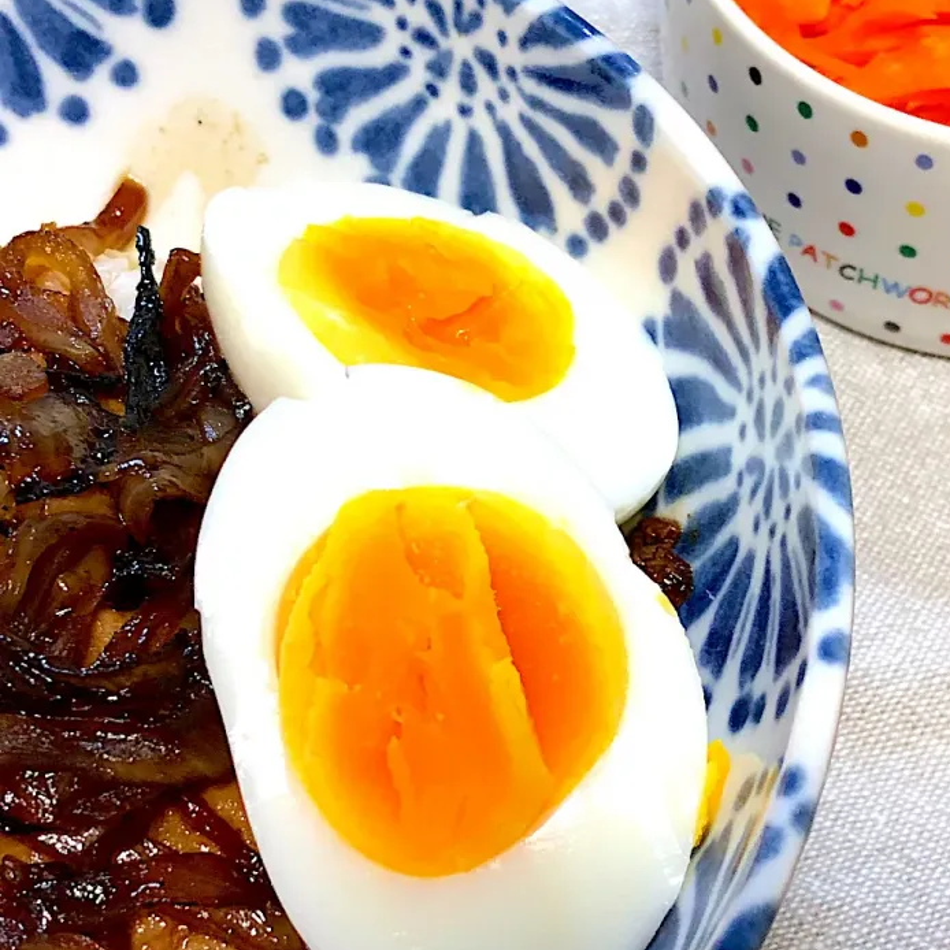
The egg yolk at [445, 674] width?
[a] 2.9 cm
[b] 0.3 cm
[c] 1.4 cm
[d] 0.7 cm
[a]
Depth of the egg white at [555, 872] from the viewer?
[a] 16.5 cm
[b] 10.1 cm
[a]
